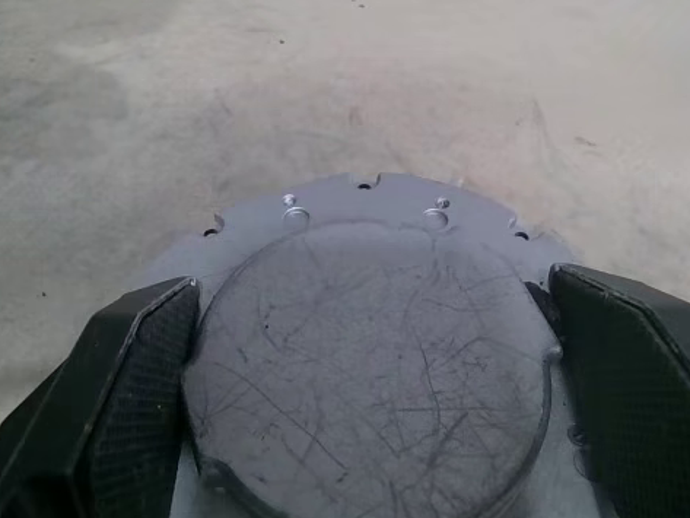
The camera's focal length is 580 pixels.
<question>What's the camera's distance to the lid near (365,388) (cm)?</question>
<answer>8.8cm</answer>
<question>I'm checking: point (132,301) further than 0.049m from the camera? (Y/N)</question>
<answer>Y</answer>
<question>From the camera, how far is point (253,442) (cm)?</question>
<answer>8.2cm</answer>
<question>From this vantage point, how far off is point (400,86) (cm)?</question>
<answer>18.7cm</answer>
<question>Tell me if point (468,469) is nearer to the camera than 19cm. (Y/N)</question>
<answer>Y</answer>
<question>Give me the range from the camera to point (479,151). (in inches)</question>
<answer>6.7in</answer>
